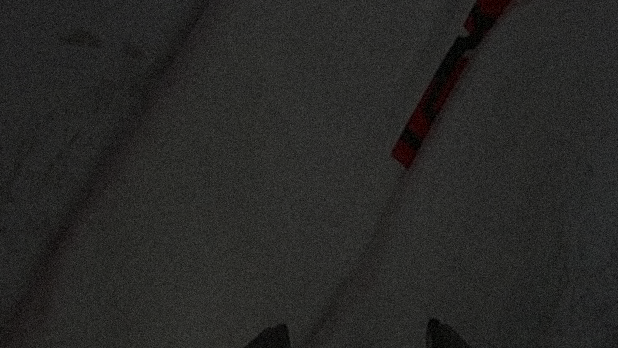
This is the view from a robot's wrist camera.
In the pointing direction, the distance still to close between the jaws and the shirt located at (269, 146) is 151 millimetres.
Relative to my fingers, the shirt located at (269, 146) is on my left.
